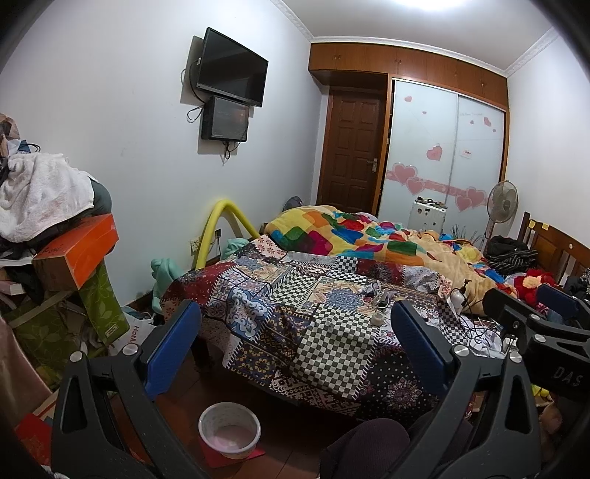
- Which is nearer to us in this shot, the spot at (366, 62) or the spot at (347, 304)?
Options: the spot at (366, 62) | the spot at (347, 304)
- the spot at (347, 304)
- Depth of the spot at (458, 199) from the viewer?
Options: 138 cm | 206 cm | 308 cm | 92 cm
- 206 cm
- I want to know how far the spot at (366, 62) is from the spot at (253, 186).
Options: 199 cm | 322 cm
- 199 cm
